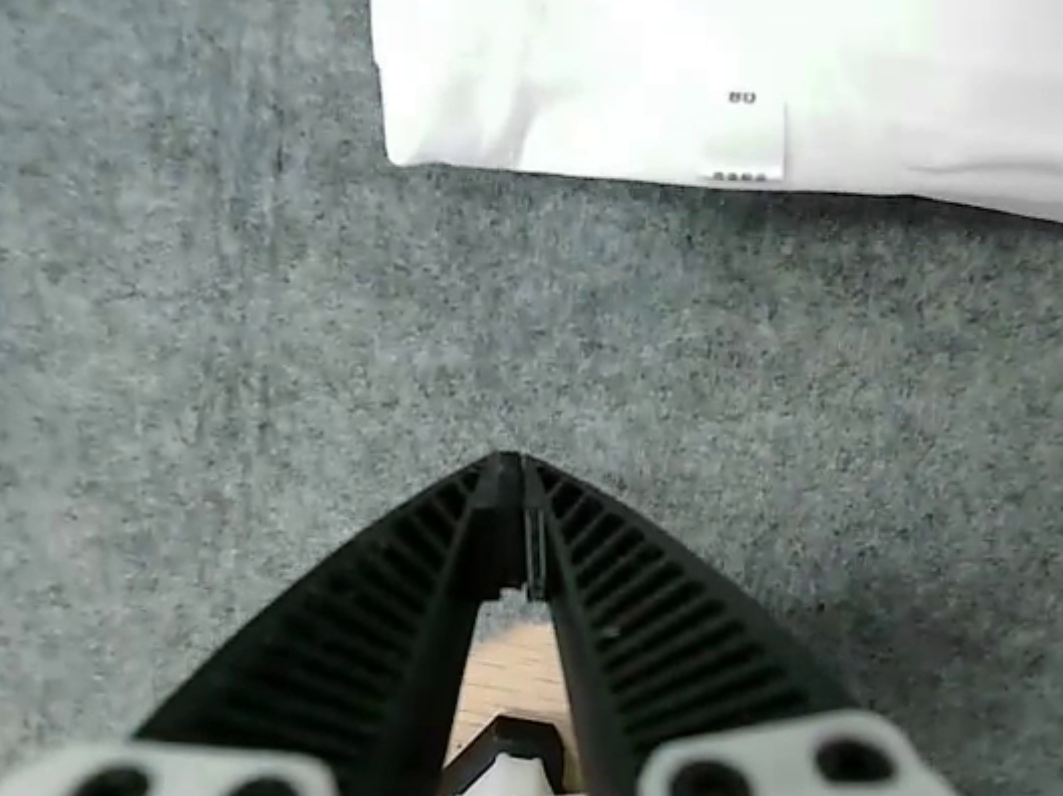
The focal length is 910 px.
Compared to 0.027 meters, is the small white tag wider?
no
